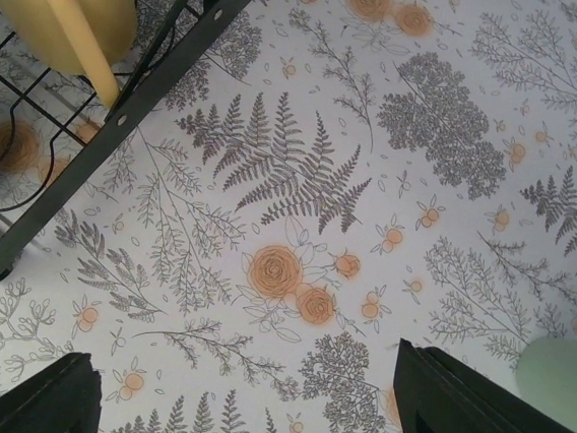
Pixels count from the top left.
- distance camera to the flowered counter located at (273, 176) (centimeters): 33.9
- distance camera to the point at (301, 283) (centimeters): 33.5
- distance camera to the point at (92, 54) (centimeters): 23.3
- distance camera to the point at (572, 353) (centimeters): 32.5
